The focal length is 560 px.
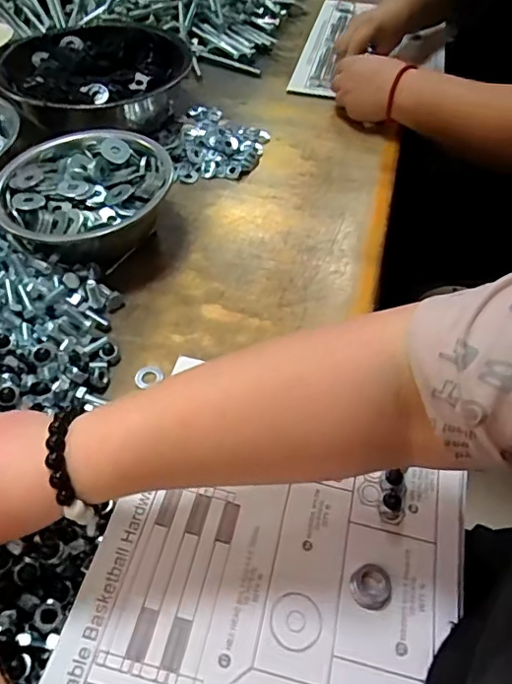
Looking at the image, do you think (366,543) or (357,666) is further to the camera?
(366,543)

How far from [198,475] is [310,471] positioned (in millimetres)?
58

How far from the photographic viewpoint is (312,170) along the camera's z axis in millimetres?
684

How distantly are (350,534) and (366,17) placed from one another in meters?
0.691

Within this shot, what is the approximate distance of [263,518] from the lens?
1.235 ft

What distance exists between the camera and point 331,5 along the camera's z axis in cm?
104.2

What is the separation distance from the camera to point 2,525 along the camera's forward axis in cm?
29.6

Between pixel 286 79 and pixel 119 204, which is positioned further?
pixel 286 79

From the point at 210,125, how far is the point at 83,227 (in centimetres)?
28.2

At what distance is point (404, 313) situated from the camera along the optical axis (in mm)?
288

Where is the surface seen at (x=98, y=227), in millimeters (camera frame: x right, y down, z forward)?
(-144, -106, 509)

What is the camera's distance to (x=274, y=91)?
823 mm

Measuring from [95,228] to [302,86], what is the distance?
0.460m

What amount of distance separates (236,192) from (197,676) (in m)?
0.483

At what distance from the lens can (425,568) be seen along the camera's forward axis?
1.198ft

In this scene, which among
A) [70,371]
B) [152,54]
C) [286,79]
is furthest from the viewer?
[286,79]

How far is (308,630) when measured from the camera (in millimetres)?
338

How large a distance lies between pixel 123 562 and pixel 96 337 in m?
0.213

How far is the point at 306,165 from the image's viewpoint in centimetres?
68.9

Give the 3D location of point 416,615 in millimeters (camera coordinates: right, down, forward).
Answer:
(97, 165, 347)

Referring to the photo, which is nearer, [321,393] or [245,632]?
[321,393]

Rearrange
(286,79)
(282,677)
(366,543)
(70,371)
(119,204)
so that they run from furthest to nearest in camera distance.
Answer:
(286,79) > (119,204) > (70,371) > (366,543) > (282,677)

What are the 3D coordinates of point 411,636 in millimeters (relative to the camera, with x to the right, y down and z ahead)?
(92, 173, 340)
